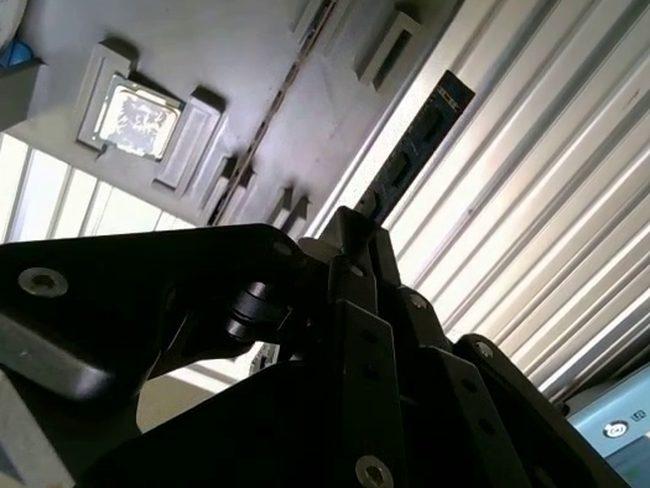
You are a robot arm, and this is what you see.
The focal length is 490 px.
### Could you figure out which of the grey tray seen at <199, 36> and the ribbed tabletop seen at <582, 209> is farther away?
Farther: the ribbed tabletop

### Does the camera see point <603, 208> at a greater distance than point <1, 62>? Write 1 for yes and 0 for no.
1

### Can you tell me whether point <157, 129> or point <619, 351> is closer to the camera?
That's point <157, 129>.

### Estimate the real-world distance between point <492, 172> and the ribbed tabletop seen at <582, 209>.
The distance is about 6.3 centimetres.

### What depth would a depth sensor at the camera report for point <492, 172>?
It's about 27.9 centimetres away.

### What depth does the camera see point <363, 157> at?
27.5 centimetres.

